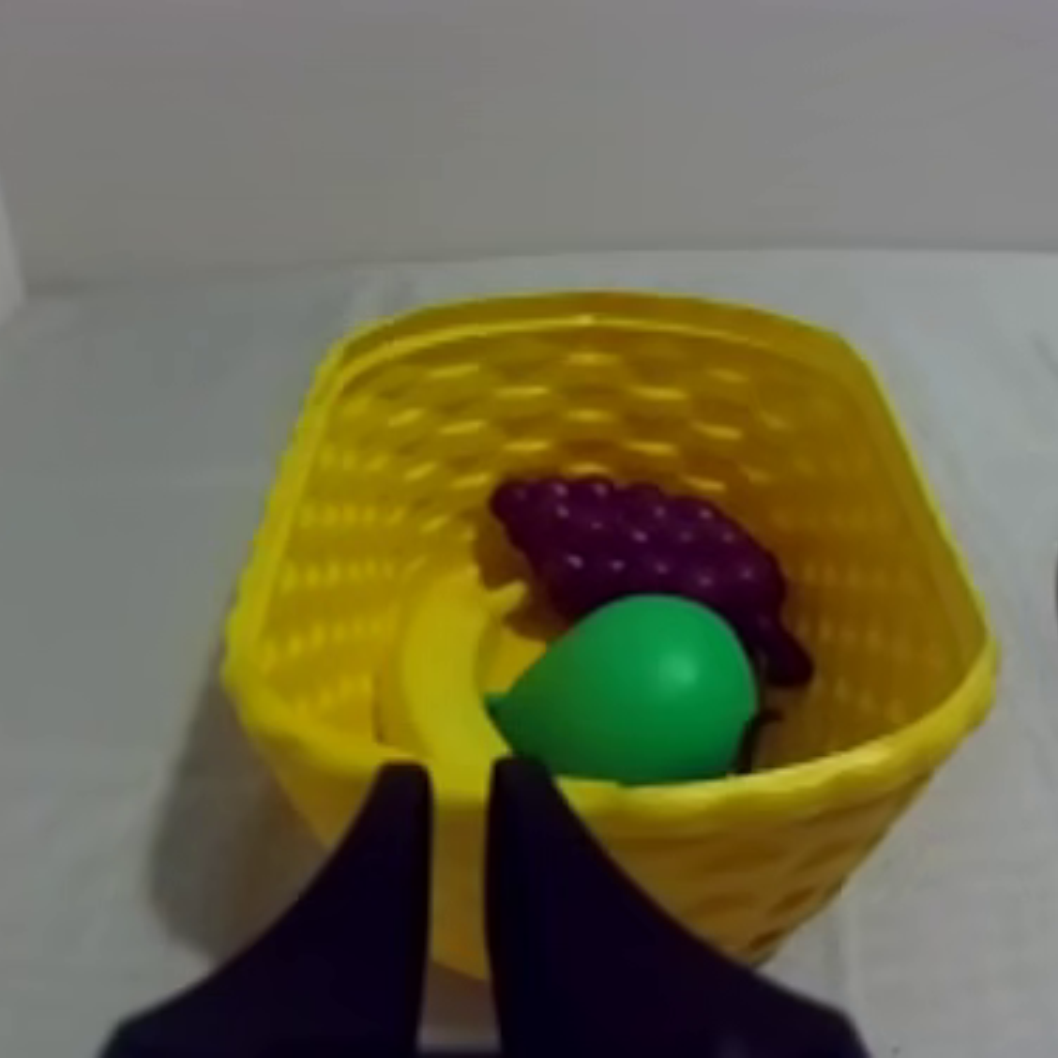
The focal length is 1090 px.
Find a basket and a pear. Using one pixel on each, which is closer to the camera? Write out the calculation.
Basket: pixel (330, 564), depth: about 34.5 cm
Pear: pixel (628, 690), depth: about 30.3 cm
Depths: 30.3 < 34.5
Closer: pear
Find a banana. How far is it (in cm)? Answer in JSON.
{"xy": [445, 662], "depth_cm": 36.7}
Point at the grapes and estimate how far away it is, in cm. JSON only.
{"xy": [642, 550], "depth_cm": 37.0}
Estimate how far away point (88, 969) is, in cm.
31.0
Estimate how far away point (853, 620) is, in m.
0.315
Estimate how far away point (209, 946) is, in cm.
31.4
